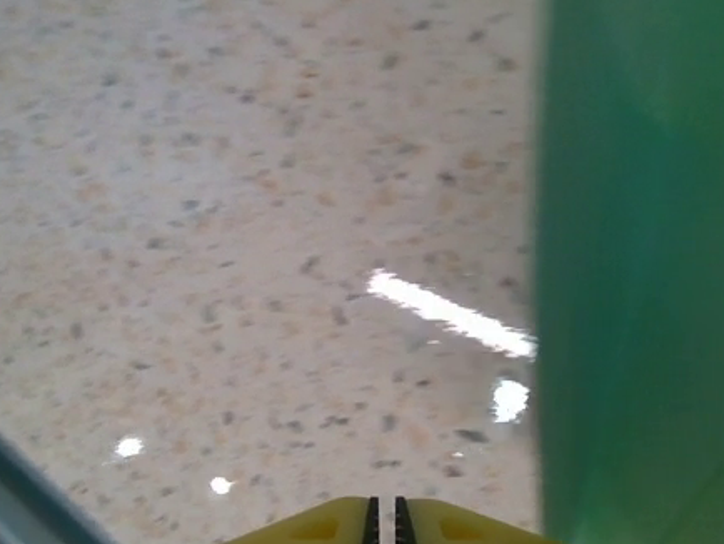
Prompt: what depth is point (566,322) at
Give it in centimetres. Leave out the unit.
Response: 10.2

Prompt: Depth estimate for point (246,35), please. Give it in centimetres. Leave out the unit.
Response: 12.9

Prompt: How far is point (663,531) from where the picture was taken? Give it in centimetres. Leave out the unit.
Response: 9.9

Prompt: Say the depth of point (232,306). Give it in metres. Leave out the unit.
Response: 0.147

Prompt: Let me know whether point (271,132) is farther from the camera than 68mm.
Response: Yes

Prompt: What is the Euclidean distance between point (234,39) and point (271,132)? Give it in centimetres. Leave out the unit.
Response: 2.0

